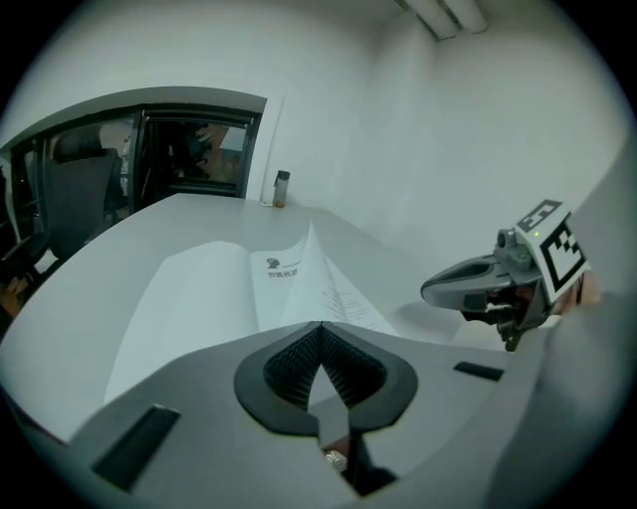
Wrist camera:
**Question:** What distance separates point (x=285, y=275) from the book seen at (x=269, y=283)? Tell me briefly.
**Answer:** My estimate is 0.035 meters.

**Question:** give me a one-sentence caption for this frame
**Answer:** Fisheye gripper view of an open white book on a table, with a second gripper carrying a black-and-white marker on the right.

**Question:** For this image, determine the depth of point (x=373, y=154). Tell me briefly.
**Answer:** Maybe 0.746 meters.

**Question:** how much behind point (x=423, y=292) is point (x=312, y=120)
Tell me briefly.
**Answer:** Roughly 0.600 meters.

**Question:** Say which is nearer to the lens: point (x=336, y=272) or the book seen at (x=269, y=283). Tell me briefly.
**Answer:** The book seen at (x=269, y=283).

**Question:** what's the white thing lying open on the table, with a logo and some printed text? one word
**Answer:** Book

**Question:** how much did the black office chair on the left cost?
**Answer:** Can't tell the chair's price from a photo.

